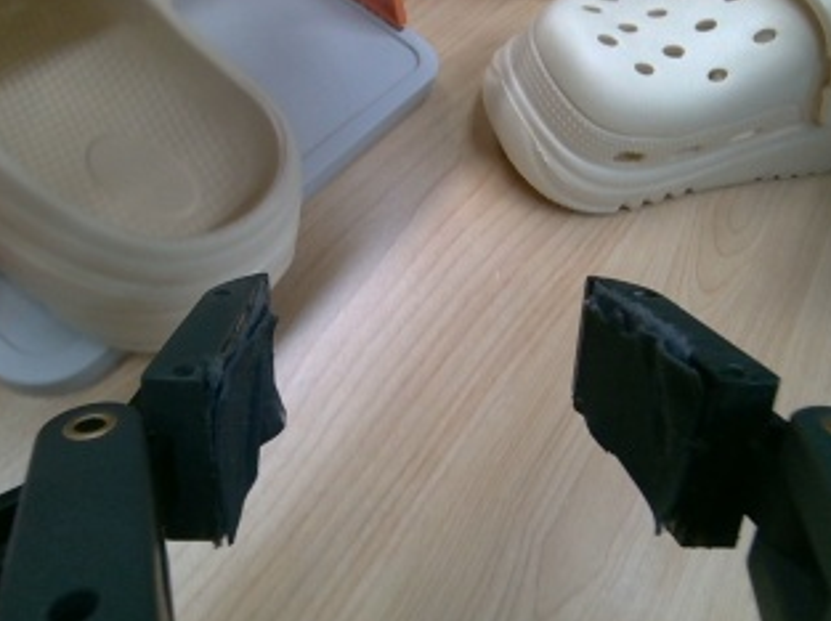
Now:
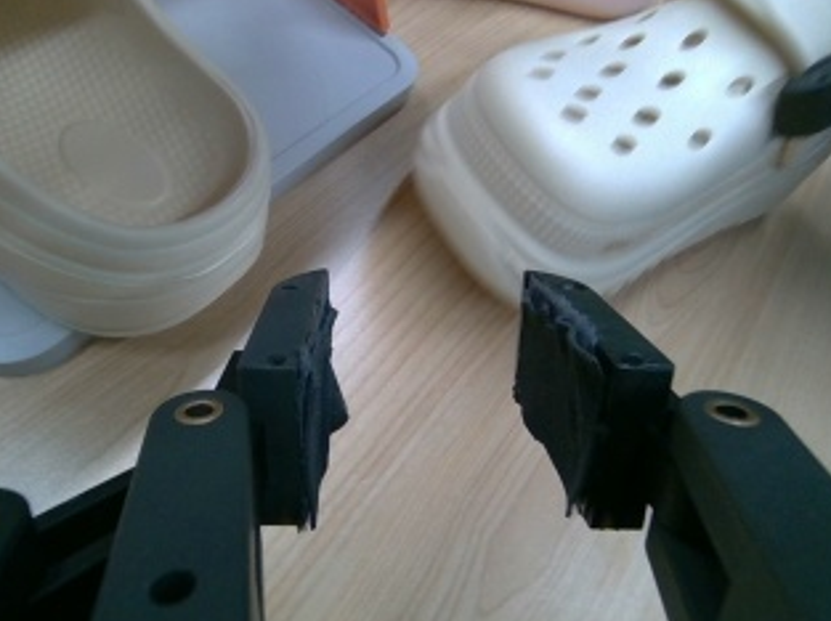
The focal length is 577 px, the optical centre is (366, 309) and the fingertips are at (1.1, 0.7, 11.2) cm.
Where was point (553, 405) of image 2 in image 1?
[630, 416]
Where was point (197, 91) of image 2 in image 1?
[223, 96]
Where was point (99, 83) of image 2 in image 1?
[122, 95]
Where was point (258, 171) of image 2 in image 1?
[290, 172]
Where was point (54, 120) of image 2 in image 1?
[80, 135]
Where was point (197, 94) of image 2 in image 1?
[223, 98]
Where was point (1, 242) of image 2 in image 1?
[34, 262]
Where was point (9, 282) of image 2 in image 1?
[43, 301]
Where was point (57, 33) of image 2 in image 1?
[78, 46]
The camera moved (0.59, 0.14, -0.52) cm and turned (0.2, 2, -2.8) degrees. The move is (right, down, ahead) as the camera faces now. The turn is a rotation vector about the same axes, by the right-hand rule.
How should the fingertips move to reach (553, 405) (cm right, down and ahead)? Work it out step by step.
Match in image 1: (630, 416)
Lens distortion: small
Corrected for the turn = (630, 416) rotated by (-0.2, -2, 2.8) degrees = (601, 429)
Parallax in x = 601 - 553 = 48 px
Pixels from centre = 601 - 366 = 235 px
Depth = (focal length * move right - pixels from centre * move ahead) / parallax = (577 * 0.59 - 235 * (-0.52)) / 48 = (340.43 - (-122.2)) / 48 = 462.63 / 48 = 9.6 cm
Right of the camera = (x - centre x) * depth / focal length = (553 - 366) * 9.6 / 577 = 3.1 cm
Down from the camera = (y - centre y) * depth / focal length = (405 - 309) * 9.6 / 577 = 1.6 cm
From the fingertips = (right, down, depth) - fingertips = (3.1, 1.6, 9.6) - (1.1, 0.7, 11.2) = (2.0, 0.9, -1.6) cm
Between the fingers? maybe
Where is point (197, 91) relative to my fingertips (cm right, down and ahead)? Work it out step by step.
Match in image 1: (223, 96)
Lens distortion: small
Corrected for the turn = (223, 96) rotated by (-0.2, -2, 2.8) degrees = (212, 89)
Parallax in x = 212 - 197 = 15 px
Pixels from centre = 212 - 366 = -154 px
Depth = (focal length * move right - pixels from centre * move ahead) / parallax = (577 * 0.59 - (-154) * (-0.52)) / 15 = (340.43 - 80.08) / 15 = 260.35 / 15 = 17.4 cm
Right of the camera = (x - centre x) * depth / focal length = (197 - 366) * 17.4 / 577 = -5.1 cm
Down from the camera = (y - centre y) * depth / focal length = (91 - 309) * 17.4 / 577 = -6.6 cm
From the fingertips = (right, down, depth) - fingertips = (-5.1, -6.6, 17.4) - (1.1, 0.7, 11.2) = (-6.2, -7.3, 6.2) cm
Between the fingers? no
